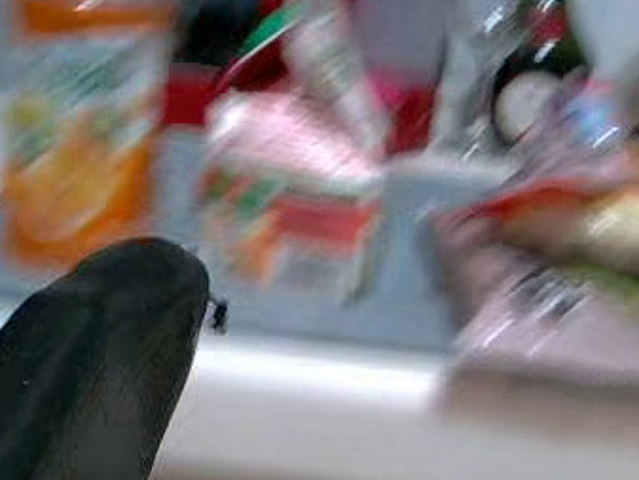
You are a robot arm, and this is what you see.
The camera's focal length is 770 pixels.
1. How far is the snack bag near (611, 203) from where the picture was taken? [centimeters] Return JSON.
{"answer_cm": 25.6}
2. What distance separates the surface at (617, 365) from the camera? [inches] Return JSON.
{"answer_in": 9.0}
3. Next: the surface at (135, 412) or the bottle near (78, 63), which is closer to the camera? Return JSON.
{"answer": "surface at (135, 412)"}
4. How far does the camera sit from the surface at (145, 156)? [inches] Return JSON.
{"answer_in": 10.9}
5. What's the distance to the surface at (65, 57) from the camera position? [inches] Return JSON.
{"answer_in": 10.1}
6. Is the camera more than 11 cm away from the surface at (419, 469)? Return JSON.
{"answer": true}
